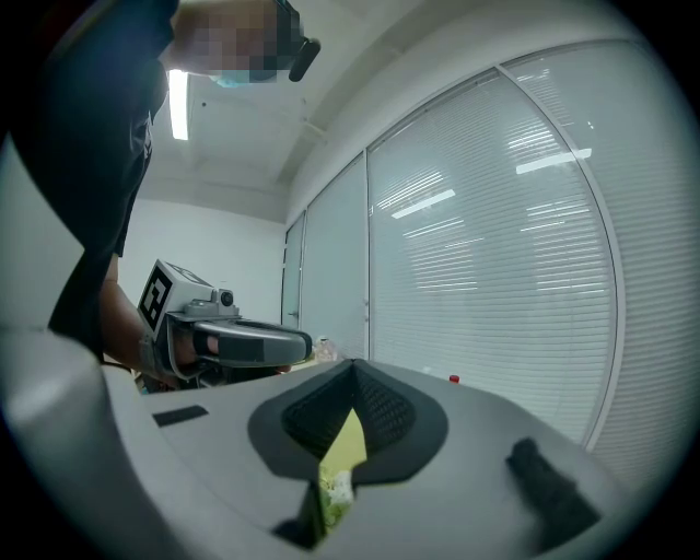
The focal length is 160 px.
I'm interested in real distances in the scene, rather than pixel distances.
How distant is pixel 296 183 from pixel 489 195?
284.8 centimetres

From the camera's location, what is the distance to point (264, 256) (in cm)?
256.5

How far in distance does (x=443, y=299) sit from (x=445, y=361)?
0.882ft

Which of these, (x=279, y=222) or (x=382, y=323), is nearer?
(x=382, y=323)

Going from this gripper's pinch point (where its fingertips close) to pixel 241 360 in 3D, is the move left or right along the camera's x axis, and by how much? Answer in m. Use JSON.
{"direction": "left", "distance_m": 0.082}

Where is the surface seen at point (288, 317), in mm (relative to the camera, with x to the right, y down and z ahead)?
(-898, 554, 2189)

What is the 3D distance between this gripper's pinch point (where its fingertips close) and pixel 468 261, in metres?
0.68

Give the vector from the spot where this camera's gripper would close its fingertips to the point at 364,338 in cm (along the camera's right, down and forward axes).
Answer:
(8.2, 31.2, 85.6)

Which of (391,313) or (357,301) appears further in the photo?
(357,301)

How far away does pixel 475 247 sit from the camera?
1.834 ft

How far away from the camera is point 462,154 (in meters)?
0.59

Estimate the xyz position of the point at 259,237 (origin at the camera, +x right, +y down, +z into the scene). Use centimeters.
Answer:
(-157.3, -68.6, 254.6)

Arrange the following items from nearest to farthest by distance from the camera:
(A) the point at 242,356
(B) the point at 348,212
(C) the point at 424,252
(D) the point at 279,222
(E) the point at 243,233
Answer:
(A) the point at 242,356
(C) the point at 424,252
(B) the point at 348,212
(E) the point at 243,233
(D) the point at 279,222

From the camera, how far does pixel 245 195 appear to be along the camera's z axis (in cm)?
243.6

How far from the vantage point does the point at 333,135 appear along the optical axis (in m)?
1.68

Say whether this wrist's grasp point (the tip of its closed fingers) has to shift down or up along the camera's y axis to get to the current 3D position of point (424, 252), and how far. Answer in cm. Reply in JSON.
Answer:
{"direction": "up", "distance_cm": 17.7}

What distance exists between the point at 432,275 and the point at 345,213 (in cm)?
87.9

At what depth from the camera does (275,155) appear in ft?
6.91

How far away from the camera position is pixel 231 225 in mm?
2268

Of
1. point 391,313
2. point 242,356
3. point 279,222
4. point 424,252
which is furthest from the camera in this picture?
point 279,222

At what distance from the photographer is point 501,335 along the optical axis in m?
0.45

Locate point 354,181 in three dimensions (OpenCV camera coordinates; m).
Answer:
(0.021, -0.793, 1.230)

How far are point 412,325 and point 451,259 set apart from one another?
0.35 metres

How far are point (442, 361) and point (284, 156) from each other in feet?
10.15

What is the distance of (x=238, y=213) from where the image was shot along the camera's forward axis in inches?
92.80

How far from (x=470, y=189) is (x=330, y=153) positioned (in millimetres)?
1681

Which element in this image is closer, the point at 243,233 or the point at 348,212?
the point at 348,212
